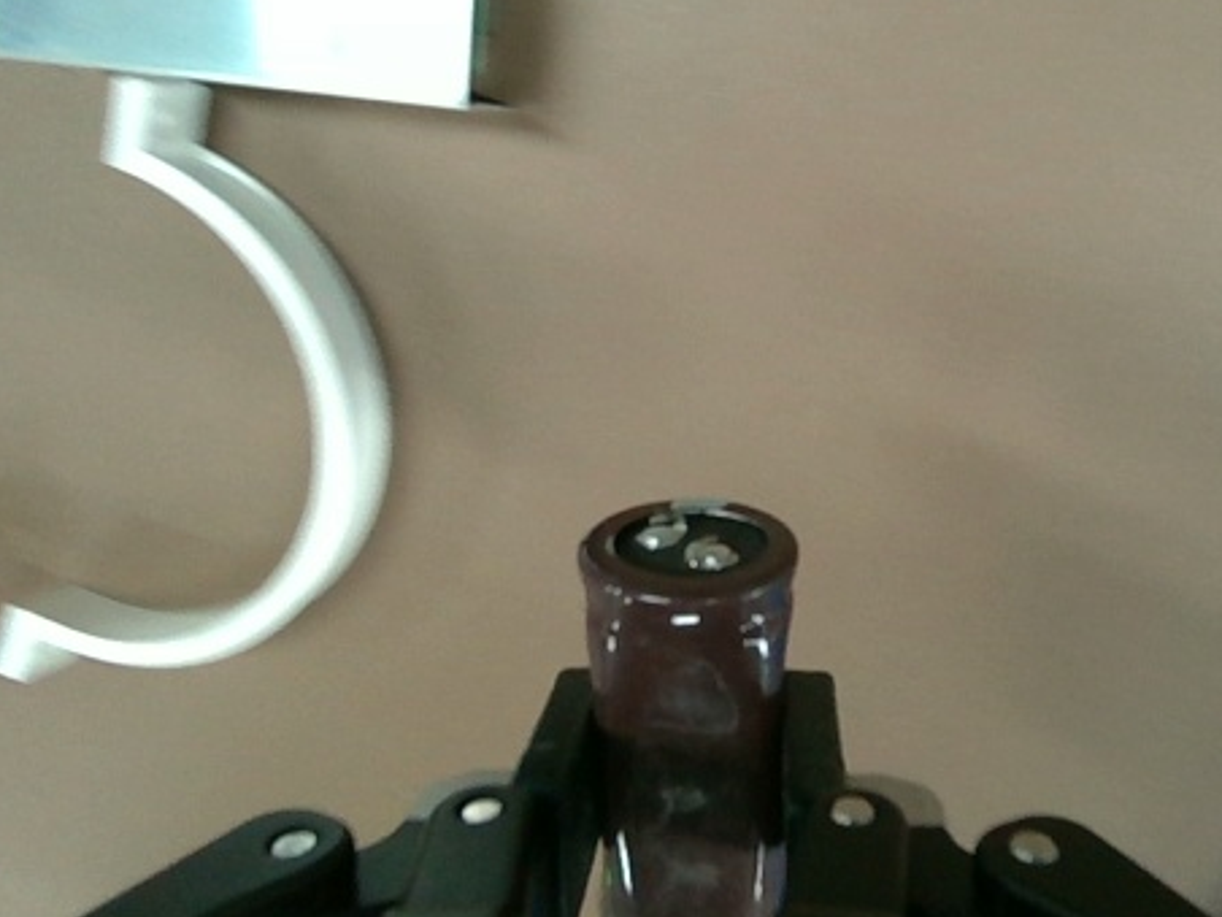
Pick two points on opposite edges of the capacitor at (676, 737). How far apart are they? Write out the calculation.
Actual size: about 2.3 cm
Edges: (604, 737), (779, 737)
Size in pixels = 779 - 604 = 175 px
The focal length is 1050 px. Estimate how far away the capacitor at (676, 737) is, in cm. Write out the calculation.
Distance from the camera = focal length * actual size / size in pixels = 1050 * 2.3 / 175 = 13.8 cm
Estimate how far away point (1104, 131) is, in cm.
27.2
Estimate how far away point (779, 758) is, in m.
0.143
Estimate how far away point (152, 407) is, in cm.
32.6
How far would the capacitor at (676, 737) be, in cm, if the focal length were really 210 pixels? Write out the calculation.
Distance from the camera = focal length * actual size / size in pixels = 210 * 2.3 / 175 = 2.8 cm
